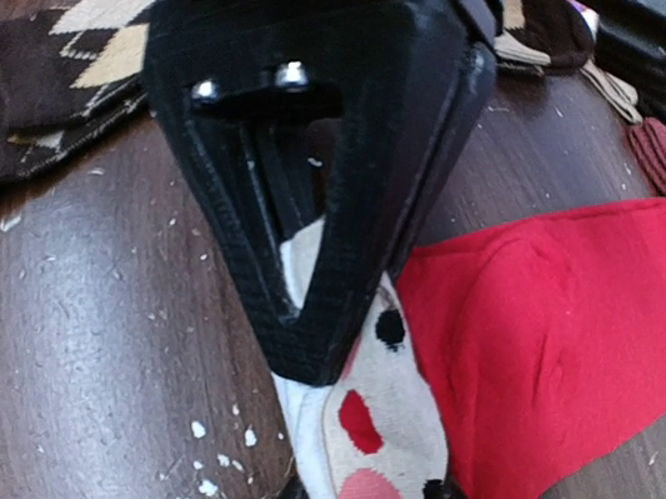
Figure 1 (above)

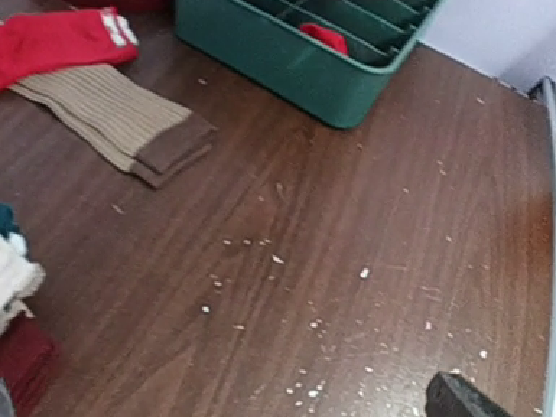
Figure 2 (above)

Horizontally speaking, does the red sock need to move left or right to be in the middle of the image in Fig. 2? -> right
